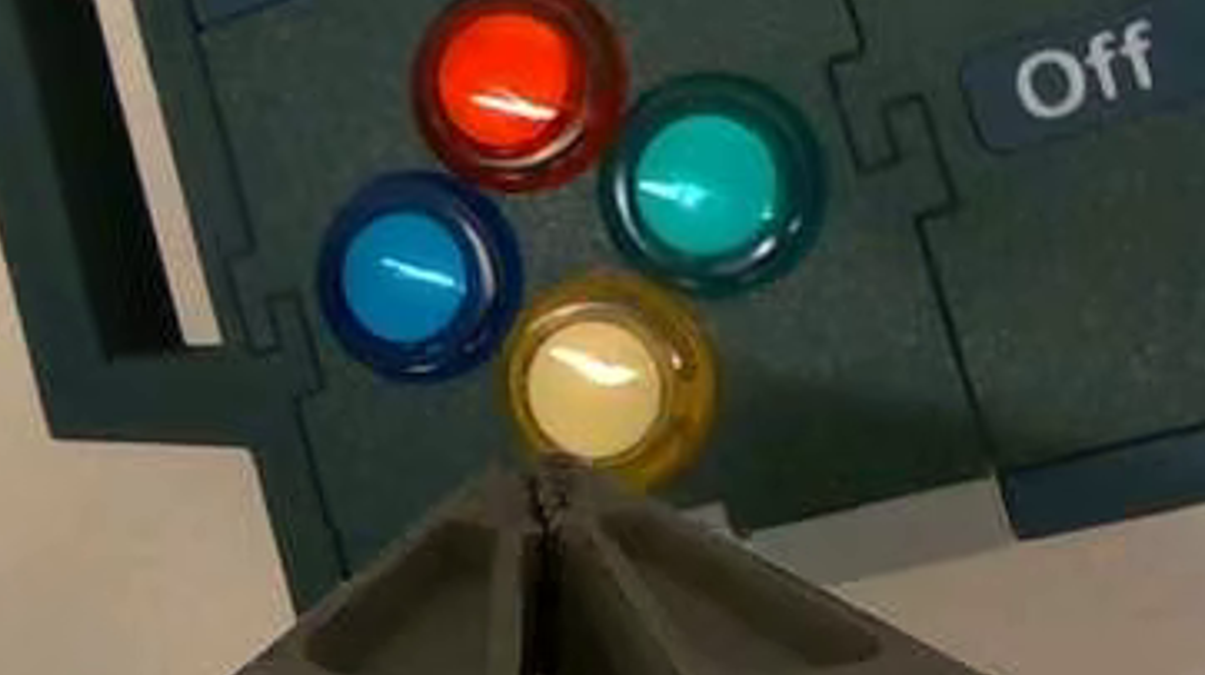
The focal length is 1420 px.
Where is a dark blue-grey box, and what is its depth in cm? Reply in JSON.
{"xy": [1046, 314], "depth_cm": 19.1}
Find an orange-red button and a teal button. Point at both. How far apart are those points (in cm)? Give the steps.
Orange-red button: pixel (517, 78), depth ≈ 20.8 cm
Teal button: pixel (710, 177), depth ≈ 19.9 cm
Difference in the image plane ≈ 3.1 cm
Depth difference = 20.8 - 19.9 = 0.9 cm
Total distance = √(difference in the image plane² + depth difference²) = √(3.1² + 0.9²) = 3.2 cm
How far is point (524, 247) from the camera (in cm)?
21.4
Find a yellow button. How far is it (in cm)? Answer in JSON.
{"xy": [607, 380], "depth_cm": 20.5}
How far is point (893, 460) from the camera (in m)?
0.197
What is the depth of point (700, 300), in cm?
20.6
